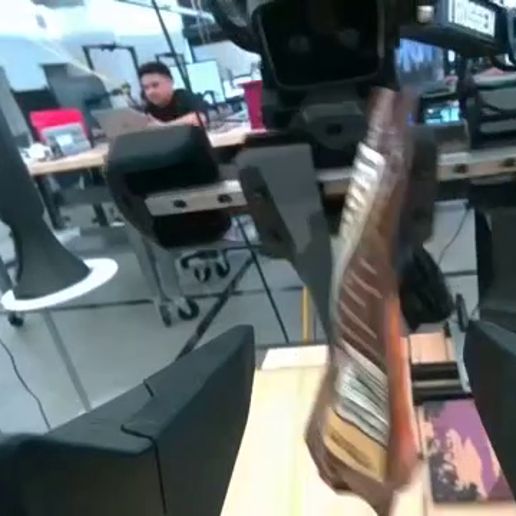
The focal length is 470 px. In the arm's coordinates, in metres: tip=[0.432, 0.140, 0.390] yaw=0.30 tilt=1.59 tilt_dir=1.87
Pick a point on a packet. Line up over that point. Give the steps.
Packet: at (359, 427)
Going straight down, the gripper lands at: (389, 464)
Gap right in the image ≈ -0.006 m
Gap up in the image ≈ 0.007 m
Image right, in the arm's axes = (cos(yaw), sin(yaw)) = (cos(0.30), sin(0.30)) = (0.955, 0.296)
Image up, in the arm's axes = (-sin(yaw), cos(yaw)) = (-0.296, 0.955)
Move = gap right × image right + gap up × image up = -0.006 × (0.955, 0.296) + 0.007 × (-0.296, 0.955) = (-0.008, 0.005) m
Target = tip + move = (0.432, 0.140) + (-0.008, 0.005) = (0.424, 0.145) m
Distance to move = √((-0.008)² + 0.005²) = 0.009 m
Lined up already (within 0.02 m)? 0.009 < 0.02, so yes
